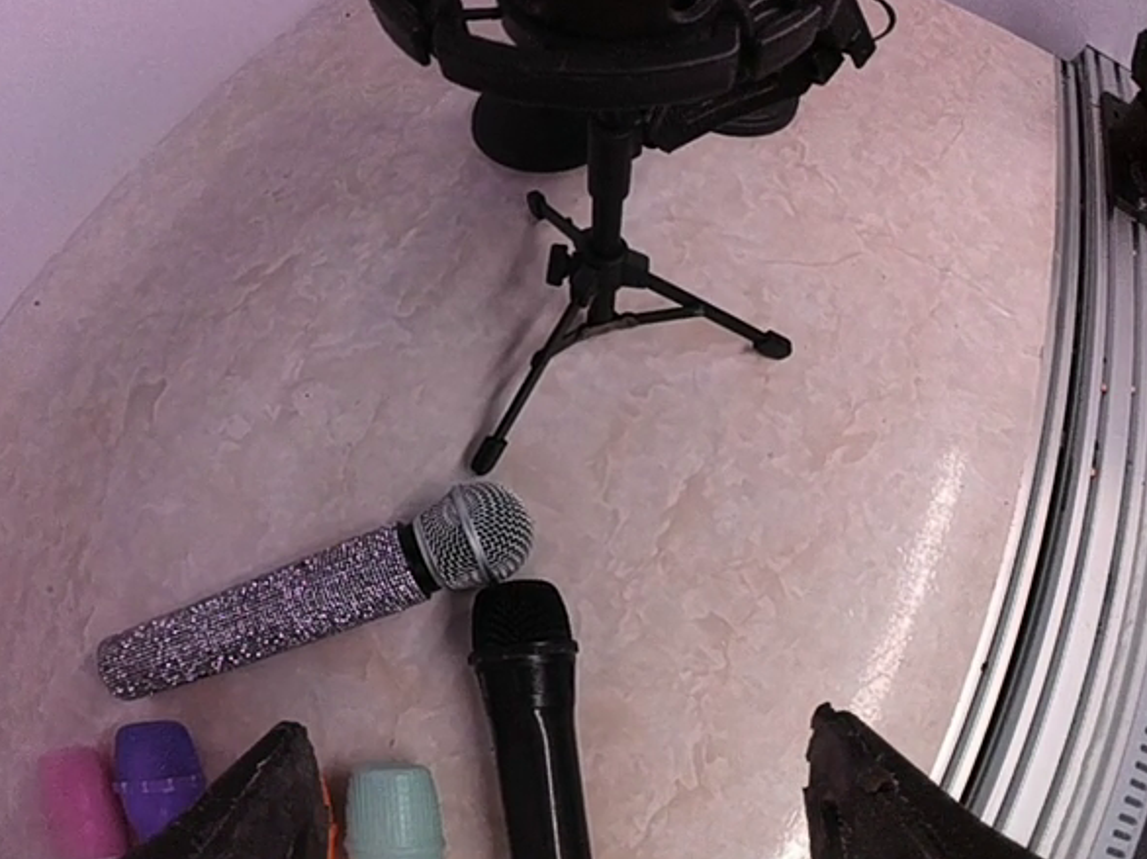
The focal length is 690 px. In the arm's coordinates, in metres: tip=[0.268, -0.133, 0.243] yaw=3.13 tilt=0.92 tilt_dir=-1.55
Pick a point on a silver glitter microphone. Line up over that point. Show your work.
Silver glitter microphone: pixel (468, 541)
Spot straight below the gripper: (584, 742)
Error right in the picture ≈ -0.048 m
Error up in the picture ≈ 0.089 m
Picture right, in the arm's axes = (cos(yaw), sin(yaw)) = (cos(3.13), sin(3.13)) = (-1.000, 0.012)
Picture up, in the arm's axes = (-sin(yaw), cos(yaw)) = (-0.012, -1.000)
Move = error right · picture right + error up · picture up = -0.048 · (-1.000, 0.012) + 0.089 · (-0.012, -1.000) = (0.047, -0.090) m
Target = tip + move = (0.268, -0.133) + (0.047, -0.090) = (0.315, -0.223) m
Length of the move = √(0.047² + (-0.090)²) = 0.102 m
Lined up before the move (within 0.02 m)? 0.102 ≥ 0.02, so no
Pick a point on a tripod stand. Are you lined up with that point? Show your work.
Tripod stand: pixel (599, 263)
Spot straight below the gripper: (584, 742)
Error right in the picture ≈ 0.017 m
Error up in the picture ≈ 0.214 m
Picture right, in the arm's axes = (cos(yaw), sin(yaw)) = (cos(3.13), sin(3.13)) = (-1.000, 0.012)
Picture up, in the arm's axes = (-sin(yaw), cos(yaw)) = (-0.012, -1.000)
Move = error right · picture right + error up · picture up = 0.017 · (-1.000, 0.012) + 0.214 · (-0.012, -1.000) = (-0.020, -0.214) m
Target = tip + move = (0.268, -0.133) + (-0.020, -0.214) = (0.248, -0.347) m
Length of the move = √((-0.020)² + (-0.214)²) = 0.215 m
Lined up (within 0.02 m)? 0.215 ≥ 0.02, so no
